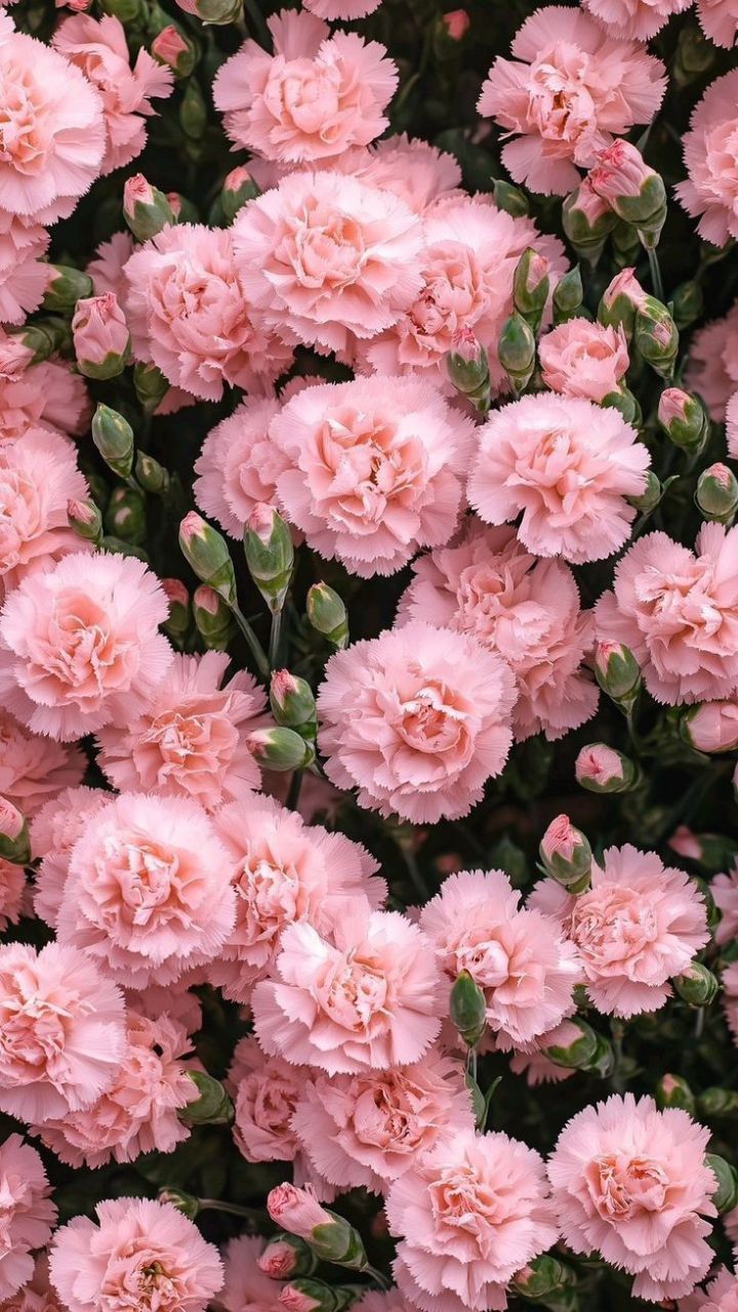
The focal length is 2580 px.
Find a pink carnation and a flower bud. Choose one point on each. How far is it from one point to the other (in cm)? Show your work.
Pink carnation: pixel (514, 621), depth ≈ 69.6 cm
Flower bud: pixel (270, 554), depth ≈ 68.4 cm
Offset in the image plane ≈ 6.8 cm
Depth offset = 69.6 − 68.4 = 1.2 cm
Total distance = √(offset in the image plane² + depth offset²) = √(6.8² + 1.2²) = 6.9 cm
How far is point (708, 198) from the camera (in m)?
0.723
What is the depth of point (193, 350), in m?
0.720
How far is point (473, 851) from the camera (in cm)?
74.3
